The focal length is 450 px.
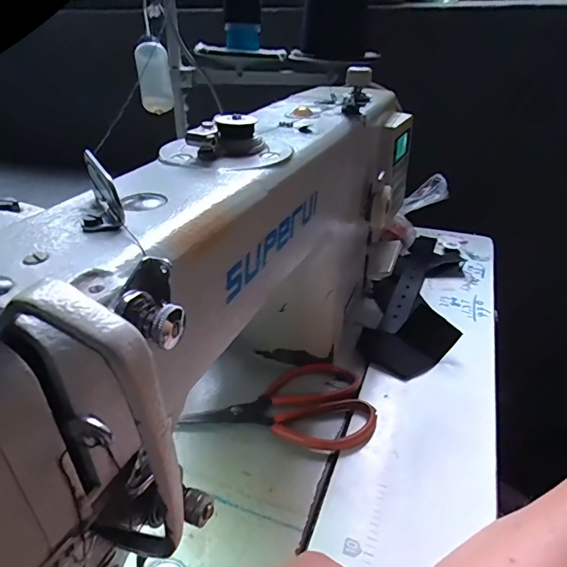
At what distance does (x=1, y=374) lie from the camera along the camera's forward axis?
111mm

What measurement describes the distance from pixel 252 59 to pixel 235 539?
58.8 centimetres

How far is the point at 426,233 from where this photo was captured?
68.1 centimetres

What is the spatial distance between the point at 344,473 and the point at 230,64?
56.3cm

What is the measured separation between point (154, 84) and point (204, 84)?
2.99 inches

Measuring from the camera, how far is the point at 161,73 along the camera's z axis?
24.34 inches

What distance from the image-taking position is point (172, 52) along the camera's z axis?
0.646 meters

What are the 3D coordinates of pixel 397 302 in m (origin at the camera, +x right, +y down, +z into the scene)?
(0.131, 0.022, 0.518)

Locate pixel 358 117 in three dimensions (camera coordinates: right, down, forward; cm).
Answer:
(6.1, -13.5, 36.7)

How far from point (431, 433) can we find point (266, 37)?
26.35 inches

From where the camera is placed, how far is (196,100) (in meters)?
0.696

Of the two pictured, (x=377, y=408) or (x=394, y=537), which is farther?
(x=377, y=408)

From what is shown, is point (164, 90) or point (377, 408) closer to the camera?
point (377, 408)

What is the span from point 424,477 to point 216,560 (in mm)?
153

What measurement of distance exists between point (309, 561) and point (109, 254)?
181 millimetres

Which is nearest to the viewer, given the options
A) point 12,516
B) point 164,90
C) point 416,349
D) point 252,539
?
point 12,516

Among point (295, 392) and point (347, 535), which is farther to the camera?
point (295, 392)

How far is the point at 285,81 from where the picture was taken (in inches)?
26.34

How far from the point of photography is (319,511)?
308 millimetres

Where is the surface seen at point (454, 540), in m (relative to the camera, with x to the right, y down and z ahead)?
(0.107, 0.160, 0.281)

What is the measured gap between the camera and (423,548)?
0.920ft

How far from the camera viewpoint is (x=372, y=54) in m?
0.652

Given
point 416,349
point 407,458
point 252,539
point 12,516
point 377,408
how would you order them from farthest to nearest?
point 416,349
point 377,408
point 407,458
point 252,539
point 12,516
